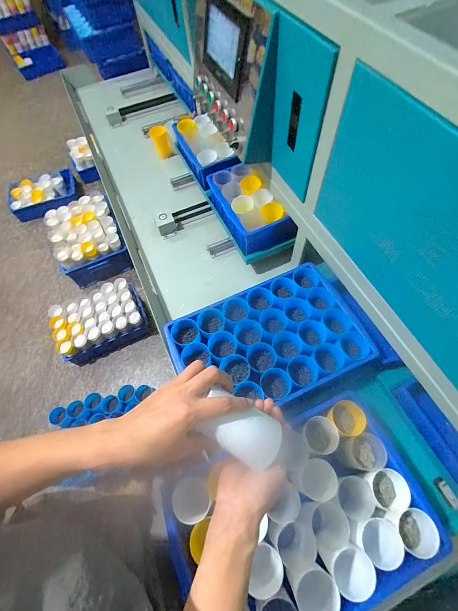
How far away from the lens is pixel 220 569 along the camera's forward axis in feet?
0.957

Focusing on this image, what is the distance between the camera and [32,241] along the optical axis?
5.373 feet

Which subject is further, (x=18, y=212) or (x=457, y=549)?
(x=18, y=212)

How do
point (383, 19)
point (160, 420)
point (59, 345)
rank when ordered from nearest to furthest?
1. point (160, 420)
2. point (383, 19)
3. point (59, 345)

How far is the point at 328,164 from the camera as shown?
532mm

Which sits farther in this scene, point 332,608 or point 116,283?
point 116,283

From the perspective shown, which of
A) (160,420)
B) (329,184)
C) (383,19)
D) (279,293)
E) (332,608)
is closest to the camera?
(160,420)

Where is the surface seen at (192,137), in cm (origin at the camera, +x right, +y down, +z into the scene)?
(-12.4, -57.6, 97.9)

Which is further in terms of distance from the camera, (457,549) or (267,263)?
(267,263)

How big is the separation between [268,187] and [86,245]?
95.2 centimetres

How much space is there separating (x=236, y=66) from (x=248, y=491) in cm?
75.3

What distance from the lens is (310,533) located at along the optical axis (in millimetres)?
468

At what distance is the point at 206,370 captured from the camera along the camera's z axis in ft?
1.048

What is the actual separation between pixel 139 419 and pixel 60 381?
3.997 ft

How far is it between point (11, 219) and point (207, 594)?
200.6cm

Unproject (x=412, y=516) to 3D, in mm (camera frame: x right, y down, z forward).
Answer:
(320, 368, 497)

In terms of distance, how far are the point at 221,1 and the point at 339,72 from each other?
1.135ft

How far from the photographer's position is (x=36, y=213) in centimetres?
167.6

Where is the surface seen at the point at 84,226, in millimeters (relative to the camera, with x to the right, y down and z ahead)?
(-716, -393, 1413)

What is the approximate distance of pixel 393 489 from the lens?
0.517m

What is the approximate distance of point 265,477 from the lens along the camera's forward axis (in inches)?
12.50

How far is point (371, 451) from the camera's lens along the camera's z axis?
1.752 ft

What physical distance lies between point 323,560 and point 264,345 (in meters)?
0.365
